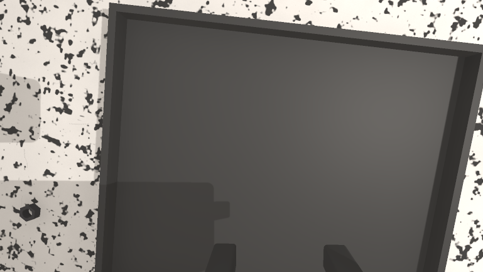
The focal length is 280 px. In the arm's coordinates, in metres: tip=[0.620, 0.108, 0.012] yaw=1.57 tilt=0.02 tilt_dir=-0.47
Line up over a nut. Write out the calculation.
Nut: at (26, 213)
Going straight down, the gripper lands at: (271, 192)
Error right in the image ≈ -0.213 m
Error up in the image ≈ -0.021 m
Image right, in the arm's axes = (cos(yaw), sin(yaw)) = (cos(1.57), sin(1.57)) = (0.001, 1.000)
Image up, in the arm's axes = (-sin(yaw), cos(yaw)) = (-1.000, 0.001)
Move = error right × image right + error up × image up = -0.213 × (0.001, 1.000) + (-0.021) × (-1.000, 0.001) = (0.021, -0.213) m
Goal = tip + move = (0.620, 0.108) + (0.021, -0.213) = (0.641, -0.105) m
Length of the move = √(0.021² + (-0.213)²) = 0.214 m
Lined up already (within 0.02 m)? 0.214 ≥ 0.02, so no
